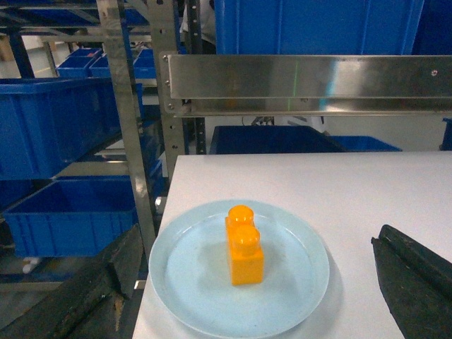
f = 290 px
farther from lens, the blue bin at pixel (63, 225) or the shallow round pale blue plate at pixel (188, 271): blue bin
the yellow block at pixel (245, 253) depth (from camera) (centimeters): 25.8
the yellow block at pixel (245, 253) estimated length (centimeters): 7.7
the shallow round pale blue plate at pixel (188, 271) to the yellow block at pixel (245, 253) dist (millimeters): 69
